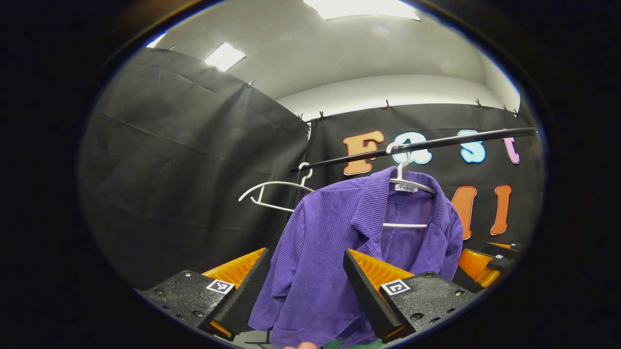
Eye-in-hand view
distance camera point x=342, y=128 Somewhere near 115 centimetres.
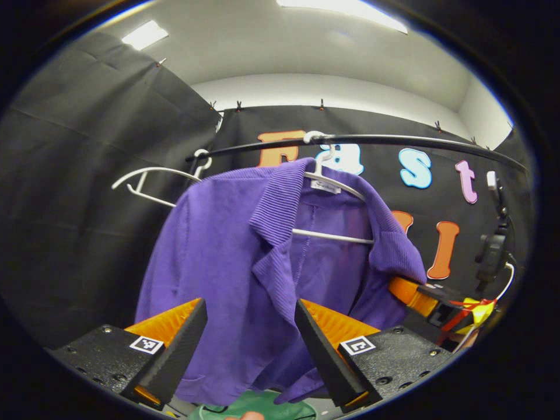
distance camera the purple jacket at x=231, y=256 Somewhere near 24 centimetres.
